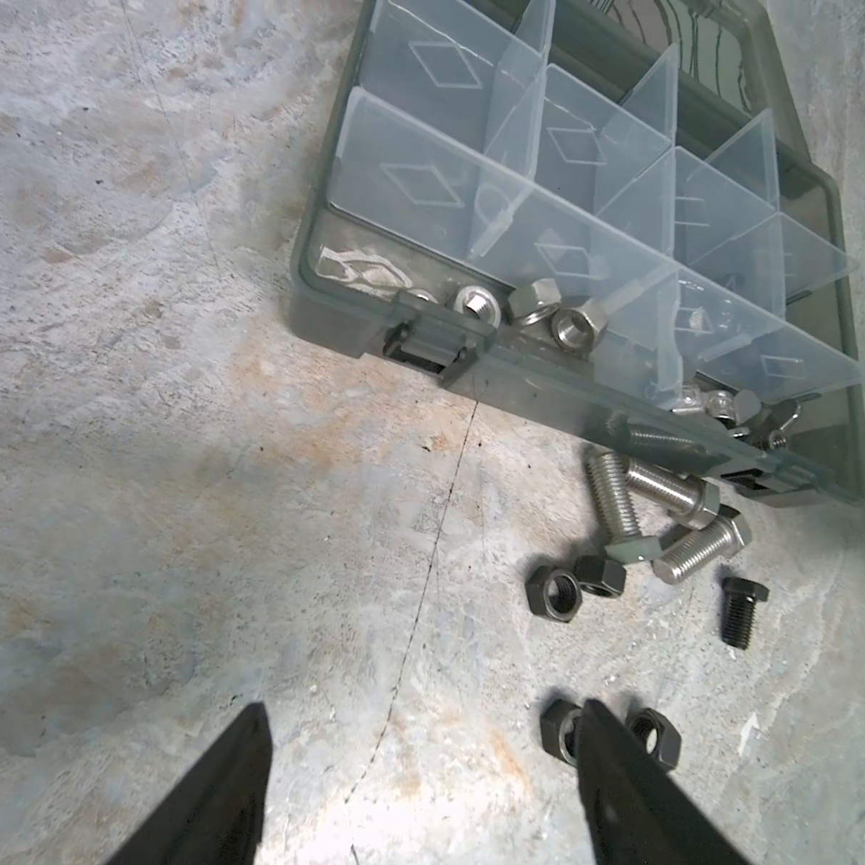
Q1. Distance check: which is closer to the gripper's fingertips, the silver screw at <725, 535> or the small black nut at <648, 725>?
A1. The small black nut

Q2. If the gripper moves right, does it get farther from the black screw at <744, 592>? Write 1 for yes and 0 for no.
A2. 0

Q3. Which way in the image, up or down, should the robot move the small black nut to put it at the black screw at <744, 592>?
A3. Up

